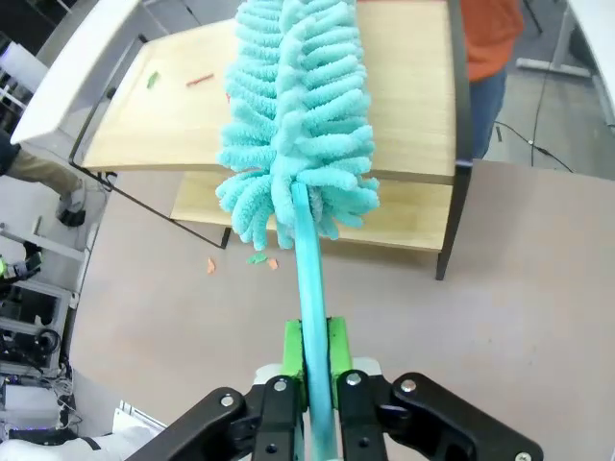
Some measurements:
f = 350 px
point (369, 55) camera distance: 0.256 meters.
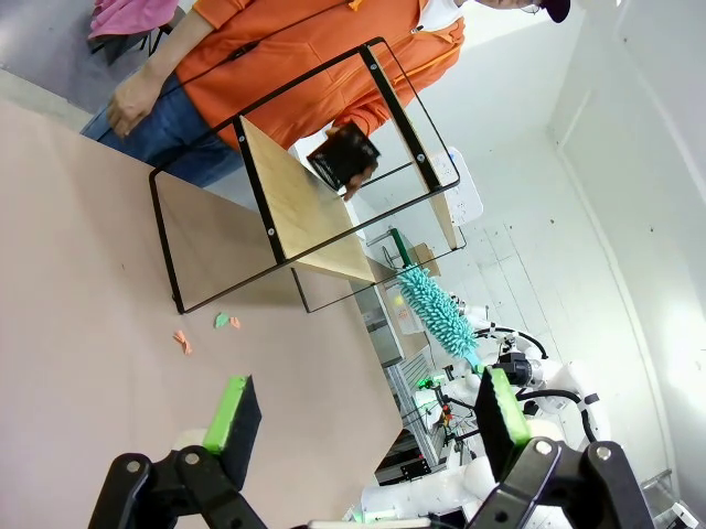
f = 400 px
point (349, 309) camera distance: 1.112 meters.
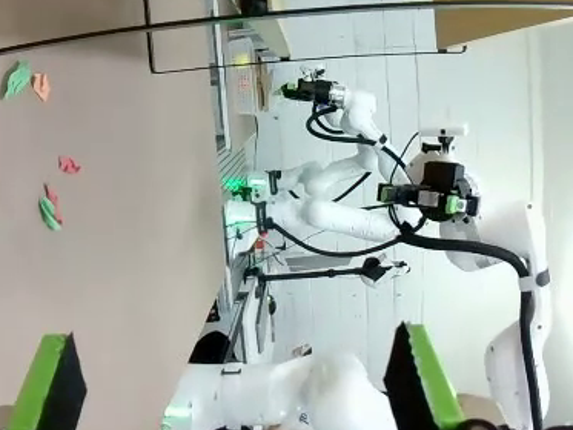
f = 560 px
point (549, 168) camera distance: 3.533 meters.
